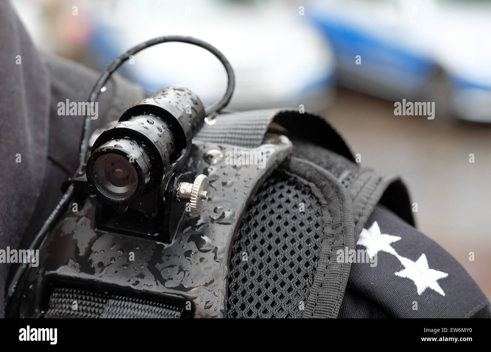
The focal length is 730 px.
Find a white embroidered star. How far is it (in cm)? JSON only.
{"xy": [422, 274], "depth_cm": 25.3}
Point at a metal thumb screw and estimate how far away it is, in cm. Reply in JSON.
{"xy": [195, 193], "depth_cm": 23.8}
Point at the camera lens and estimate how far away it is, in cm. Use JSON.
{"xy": [119, 170], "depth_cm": 23.2}
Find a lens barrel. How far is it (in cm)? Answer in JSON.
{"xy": [144, 145], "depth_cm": 23.3}
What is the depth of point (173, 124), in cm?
24.6
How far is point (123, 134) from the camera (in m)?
0.232
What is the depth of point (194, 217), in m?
0.249
